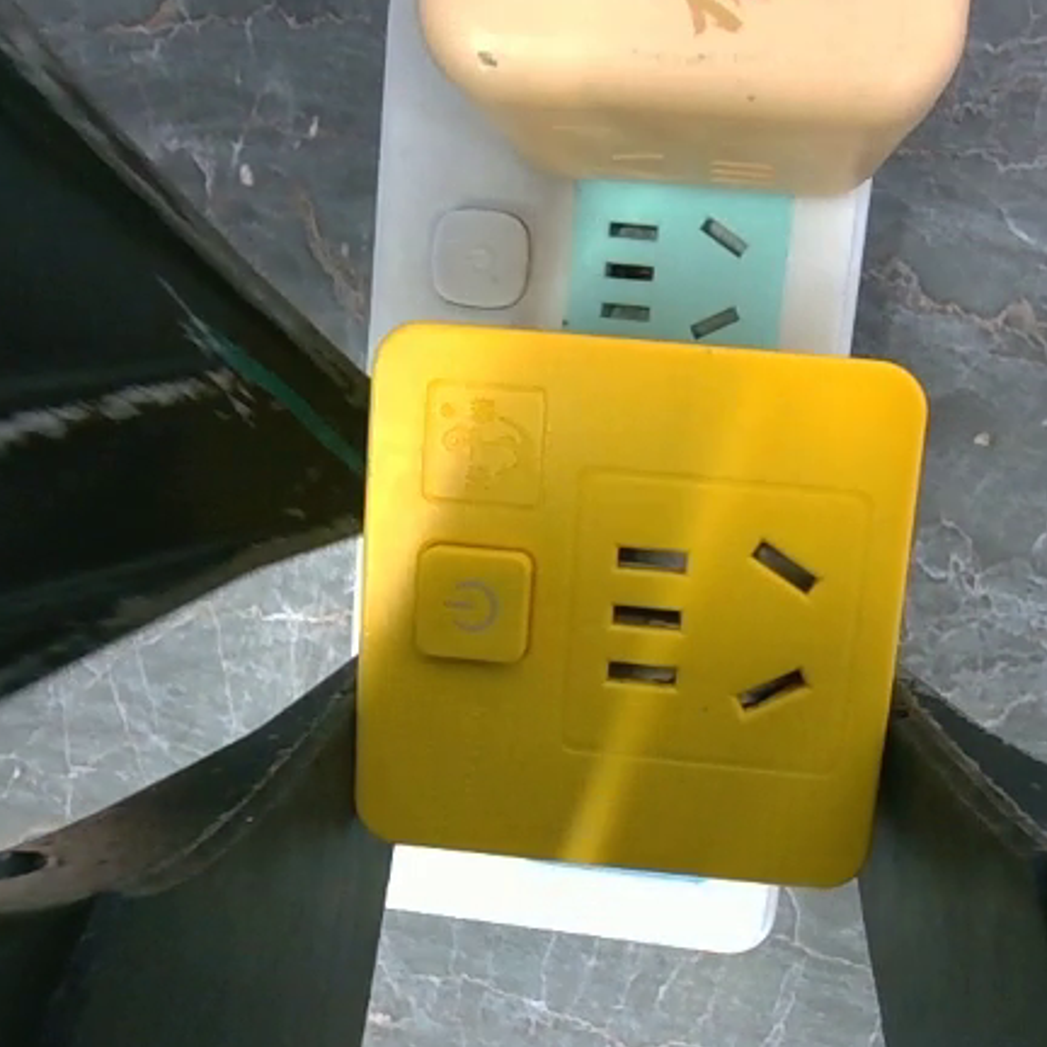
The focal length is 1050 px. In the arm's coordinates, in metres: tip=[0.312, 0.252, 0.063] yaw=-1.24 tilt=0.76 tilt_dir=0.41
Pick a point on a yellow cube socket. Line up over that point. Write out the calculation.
Yellow cube socket: at (636, 536)
Going straight down, the gripper lands at: (623, 669)
Gap right in the picture ≈ 0.005 m
Gap up in the picture ≈ 0.023 m
Picture right, in the arm's axes = (cos(yaw), sin(yaw)) = (cos(-1.24), sin(-1.24)) = (0.325, -0.946)
Picture up, in the arm's axes = (-sin(yaw), cos(yaw)) = (0.946, 0.325)
Move = gap right × picture right + gap up × picture up = 0.005 × (0.325, -0.946) + 0.023 × (0.946, 0.325) = (0.023, 0.003) m
Goal = tip + move = (0.312, 0.252) + (0.023, 0.003) = (0.335, 0.255) m
Distance to move = √(0.023² + 0.003²) = 0.023 m
Lined up already (within 0.02 m)? 0.023 ≥ 0.02, so no
